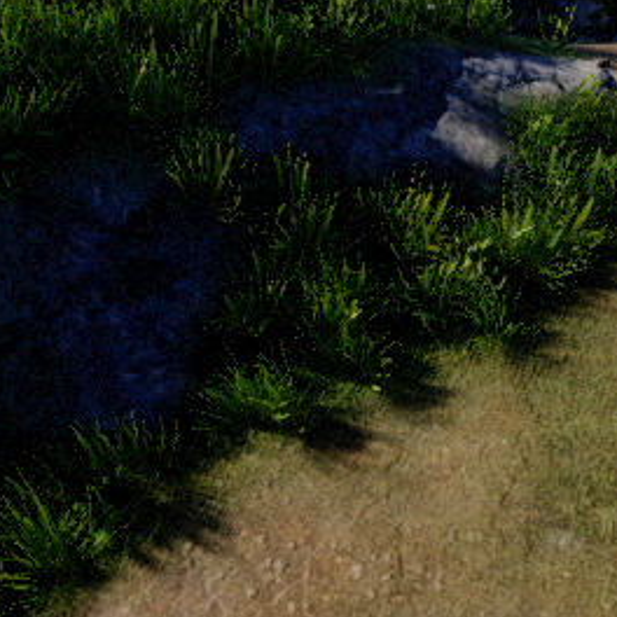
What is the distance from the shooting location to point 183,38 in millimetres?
7566

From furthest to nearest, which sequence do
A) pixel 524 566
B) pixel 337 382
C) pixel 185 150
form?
pixel 185 150 > pixel 337 382 > pixel 524 566

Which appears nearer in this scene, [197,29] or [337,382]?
[337,382]

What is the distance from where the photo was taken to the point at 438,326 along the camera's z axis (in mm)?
6915

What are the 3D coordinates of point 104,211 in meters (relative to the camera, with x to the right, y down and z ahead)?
(-1.95, -0.91, 6.87)

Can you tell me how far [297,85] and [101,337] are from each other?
11.8ft

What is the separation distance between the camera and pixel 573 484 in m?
5.44

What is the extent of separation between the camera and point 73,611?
17.0 ft

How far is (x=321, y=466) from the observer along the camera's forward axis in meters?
5.85

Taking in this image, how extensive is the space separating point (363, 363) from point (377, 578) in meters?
2.06

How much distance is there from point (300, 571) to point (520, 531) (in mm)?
1499

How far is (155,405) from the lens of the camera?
6254mm

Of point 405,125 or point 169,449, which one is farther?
point 405,125

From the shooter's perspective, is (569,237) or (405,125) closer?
(569,237)

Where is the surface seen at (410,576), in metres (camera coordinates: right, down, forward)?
(0.64, 1.76, 5.02)

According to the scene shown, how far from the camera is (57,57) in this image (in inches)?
288

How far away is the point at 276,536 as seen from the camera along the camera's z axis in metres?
5.39

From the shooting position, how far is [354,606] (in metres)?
4.90

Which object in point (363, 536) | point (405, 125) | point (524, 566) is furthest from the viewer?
point (405, 125)

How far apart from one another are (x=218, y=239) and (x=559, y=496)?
370 cm

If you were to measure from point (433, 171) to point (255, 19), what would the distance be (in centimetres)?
243

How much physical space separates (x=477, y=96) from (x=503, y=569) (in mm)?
5631

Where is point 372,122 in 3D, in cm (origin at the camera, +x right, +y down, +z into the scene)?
(65, -199, 805)
